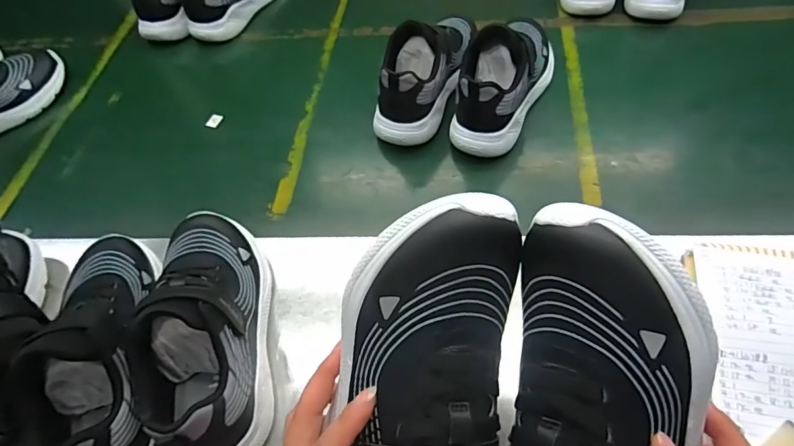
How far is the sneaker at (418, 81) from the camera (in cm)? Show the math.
Opposite edges: (448, 17), (404, 146)
Physical size across the view: about 16.9 cm
Apparent size = sqrt((448 - 404)^2 + (146 - 17)^2) = 136 px
Focal length: about 460 px
Depth = focal length * physical size / apparent size = 460 * 16.9 / 136 = 57.2 cm
